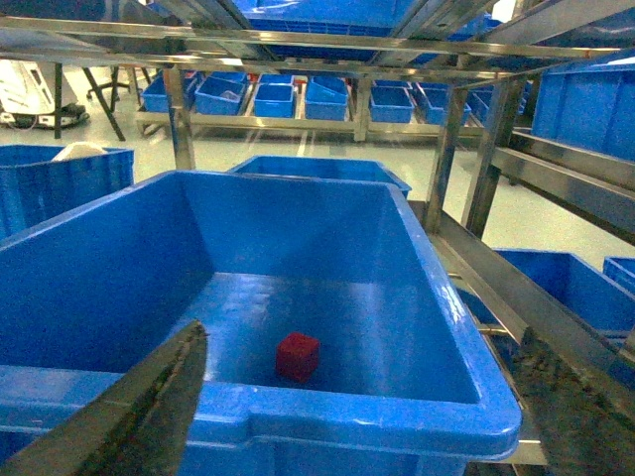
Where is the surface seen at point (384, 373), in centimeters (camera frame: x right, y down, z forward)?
(6.3, 14.1, 44.2)

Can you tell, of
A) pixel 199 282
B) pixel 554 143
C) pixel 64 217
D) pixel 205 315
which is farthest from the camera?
pixel 554 143

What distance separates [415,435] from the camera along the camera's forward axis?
16.0 cm

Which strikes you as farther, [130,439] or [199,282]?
[199,282]

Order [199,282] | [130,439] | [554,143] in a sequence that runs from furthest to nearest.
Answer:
[554,143] > [199,282] > [130,439]

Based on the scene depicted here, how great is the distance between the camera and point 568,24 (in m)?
0.465

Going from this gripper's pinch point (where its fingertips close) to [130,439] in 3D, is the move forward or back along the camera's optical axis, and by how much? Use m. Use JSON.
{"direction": "back", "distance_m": 0.036}

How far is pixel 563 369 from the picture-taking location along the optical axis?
0.085 meters

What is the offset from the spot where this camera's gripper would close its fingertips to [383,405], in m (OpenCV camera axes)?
(0.015, 0.045, 0.069)

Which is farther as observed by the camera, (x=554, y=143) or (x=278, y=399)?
(x=554, y=143)

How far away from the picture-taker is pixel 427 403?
0.568 feet

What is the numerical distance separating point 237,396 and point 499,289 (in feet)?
2.100

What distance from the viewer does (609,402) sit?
0.077 meters

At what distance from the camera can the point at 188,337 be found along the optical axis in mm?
88

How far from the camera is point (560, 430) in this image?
8.3 cm

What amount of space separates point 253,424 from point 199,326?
0.090m

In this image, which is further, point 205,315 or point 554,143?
point 554,143

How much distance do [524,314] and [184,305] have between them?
51.5 centimetres

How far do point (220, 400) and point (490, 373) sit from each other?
128 mm

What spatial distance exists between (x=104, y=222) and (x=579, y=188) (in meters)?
0.666

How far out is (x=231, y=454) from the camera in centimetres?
18.4

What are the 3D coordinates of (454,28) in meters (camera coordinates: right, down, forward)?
(0.126, -0.217, 0.391)

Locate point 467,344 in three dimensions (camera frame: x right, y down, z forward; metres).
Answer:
(0.076, 0.053, 0.215)

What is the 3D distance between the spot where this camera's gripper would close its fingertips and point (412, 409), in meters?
0.087

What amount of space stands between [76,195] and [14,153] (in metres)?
0.373

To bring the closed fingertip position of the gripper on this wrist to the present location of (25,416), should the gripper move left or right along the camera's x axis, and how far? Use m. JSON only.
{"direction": "left", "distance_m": 0.135}

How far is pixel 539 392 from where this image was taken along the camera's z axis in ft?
0.294
